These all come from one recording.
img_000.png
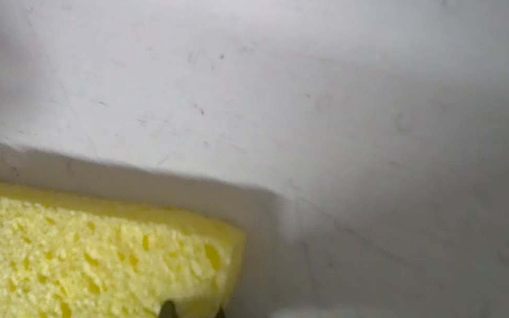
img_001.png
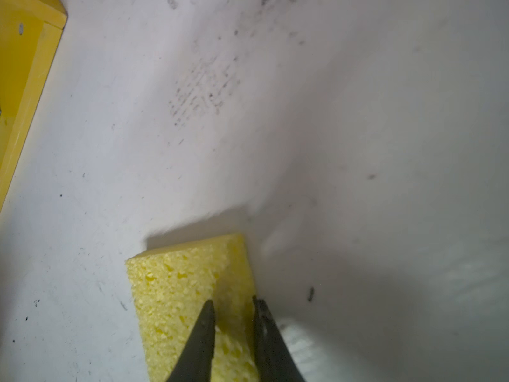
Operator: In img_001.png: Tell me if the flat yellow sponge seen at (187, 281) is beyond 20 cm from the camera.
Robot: no
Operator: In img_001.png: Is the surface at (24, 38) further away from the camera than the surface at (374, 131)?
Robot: yes
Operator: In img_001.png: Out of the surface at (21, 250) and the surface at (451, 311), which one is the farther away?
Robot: the surface at (21, 250)
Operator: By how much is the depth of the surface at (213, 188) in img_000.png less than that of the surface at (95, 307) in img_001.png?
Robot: 6.9 cm
